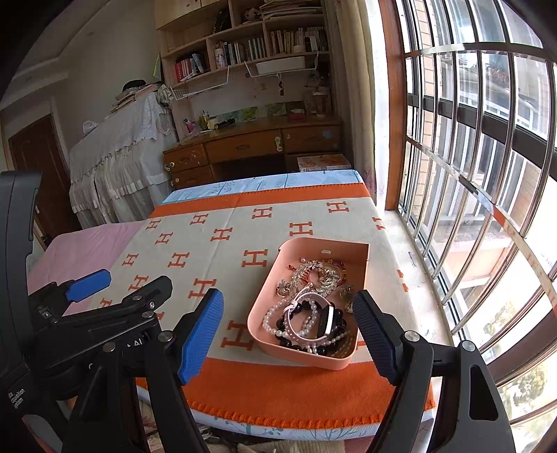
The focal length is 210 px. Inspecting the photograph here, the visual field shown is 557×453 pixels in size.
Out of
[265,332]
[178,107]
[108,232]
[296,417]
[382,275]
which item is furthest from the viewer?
[178,107]

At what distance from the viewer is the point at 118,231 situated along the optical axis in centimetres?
83.9

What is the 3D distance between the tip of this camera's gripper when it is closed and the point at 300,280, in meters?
0.19

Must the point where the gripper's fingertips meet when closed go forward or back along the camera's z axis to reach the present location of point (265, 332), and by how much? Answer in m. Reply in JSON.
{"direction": "forward", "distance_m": 0.134}

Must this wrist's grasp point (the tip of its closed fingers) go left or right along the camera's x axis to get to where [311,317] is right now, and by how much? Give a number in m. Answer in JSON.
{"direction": "right", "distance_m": 0.030}

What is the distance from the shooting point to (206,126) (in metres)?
1.46

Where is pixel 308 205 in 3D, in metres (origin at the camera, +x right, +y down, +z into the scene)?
(0.048, -0.080, 0.501)

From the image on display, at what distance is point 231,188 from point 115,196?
142.2cm

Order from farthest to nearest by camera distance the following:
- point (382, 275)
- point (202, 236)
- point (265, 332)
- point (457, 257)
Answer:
1. point (457, 257)
2. point (202, 236)
3. point (382, 275)
4. point (265, 332)

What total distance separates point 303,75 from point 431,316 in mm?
1713

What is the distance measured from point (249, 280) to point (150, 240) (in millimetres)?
346

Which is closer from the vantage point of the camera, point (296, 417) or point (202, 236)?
point (296, 417)

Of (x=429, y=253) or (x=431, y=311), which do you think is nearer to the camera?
(x=431, y=311)

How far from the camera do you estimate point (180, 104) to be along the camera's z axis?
1.29 meters

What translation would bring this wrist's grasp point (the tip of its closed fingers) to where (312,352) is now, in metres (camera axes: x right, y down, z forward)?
(0.027, 0.095, 0.094)

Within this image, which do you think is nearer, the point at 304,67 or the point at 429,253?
the point at 429,253

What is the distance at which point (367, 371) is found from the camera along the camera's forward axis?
20.6 centimetres

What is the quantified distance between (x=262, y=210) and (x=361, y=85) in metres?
0.57

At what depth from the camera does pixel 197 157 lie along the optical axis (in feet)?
4.10

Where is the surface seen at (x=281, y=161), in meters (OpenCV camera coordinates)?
(-0.040, -0.481, 1.260)

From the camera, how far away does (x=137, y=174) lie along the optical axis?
1.23 meters

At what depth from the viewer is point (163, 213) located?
0.60 m

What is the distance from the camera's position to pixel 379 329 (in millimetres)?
79

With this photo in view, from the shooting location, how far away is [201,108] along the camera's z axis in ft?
4.83

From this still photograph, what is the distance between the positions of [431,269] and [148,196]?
71.01 inches

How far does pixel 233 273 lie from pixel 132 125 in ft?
5.39

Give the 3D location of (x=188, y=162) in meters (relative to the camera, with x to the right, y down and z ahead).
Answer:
(-0.677, -0.525, 1.274)
